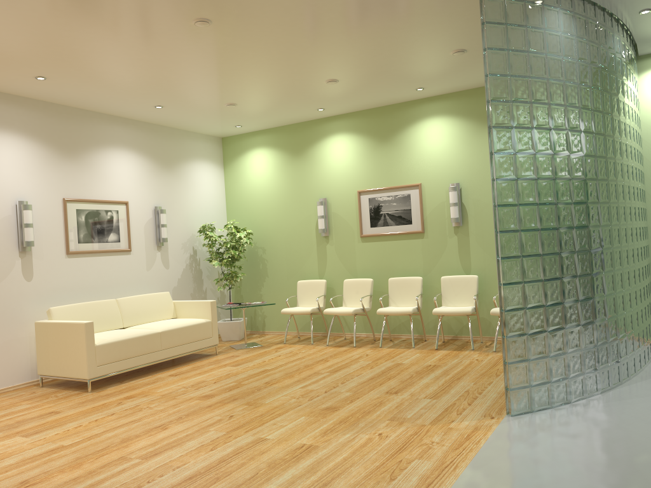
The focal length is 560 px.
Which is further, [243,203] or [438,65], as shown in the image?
[243,203]

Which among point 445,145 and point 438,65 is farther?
point 445,145

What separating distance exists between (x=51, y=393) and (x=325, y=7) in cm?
480

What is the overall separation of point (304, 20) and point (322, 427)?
340 centimetres

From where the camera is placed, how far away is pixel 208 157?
9.33 meters

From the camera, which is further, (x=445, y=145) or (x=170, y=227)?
(x=170, y=227)

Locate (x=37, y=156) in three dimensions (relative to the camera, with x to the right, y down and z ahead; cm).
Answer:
(-342, -104, 670)

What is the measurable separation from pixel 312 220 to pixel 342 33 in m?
3.89

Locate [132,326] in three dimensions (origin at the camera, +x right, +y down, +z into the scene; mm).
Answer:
(-2464, 1060, 7201)

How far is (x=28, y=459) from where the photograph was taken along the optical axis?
13.1ft

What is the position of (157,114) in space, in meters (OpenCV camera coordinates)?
(-2.33, -1.79, 7.81)

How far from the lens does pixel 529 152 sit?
4391 millimetres

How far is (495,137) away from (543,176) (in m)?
0.54

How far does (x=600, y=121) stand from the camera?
4.93 metres

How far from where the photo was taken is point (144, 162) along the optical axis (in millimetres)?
8122

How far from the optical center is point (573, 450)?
3525 millimetres

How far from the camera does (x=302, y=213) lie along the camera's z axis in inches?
349

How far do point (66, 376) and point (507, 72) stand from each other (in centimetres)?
532

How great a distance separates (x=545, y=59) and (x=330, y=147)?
442 cm

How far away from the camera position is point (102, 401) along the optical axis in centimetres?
553

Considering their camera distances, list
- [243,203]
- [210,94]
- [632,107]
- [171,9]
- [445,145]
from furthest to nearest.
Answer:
[243,203] → [445,145] → [210,94] → [632,107] → [171,9]

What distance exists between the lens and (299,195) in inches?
350

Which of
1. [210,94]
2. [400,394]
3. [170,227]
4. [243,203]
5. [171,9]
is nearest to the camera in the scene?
[171,9]
